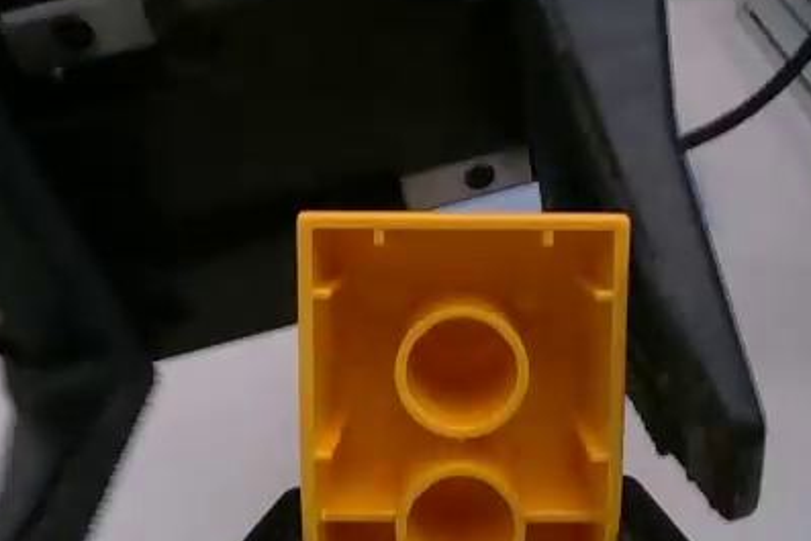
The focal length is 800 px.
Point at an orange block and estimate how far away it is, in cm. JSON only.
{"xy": [464, 337], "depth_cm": 8.5}
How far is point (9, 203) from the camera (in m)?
0.101
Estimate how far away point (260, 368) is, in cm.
41.8
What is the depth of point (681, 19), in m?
0.815
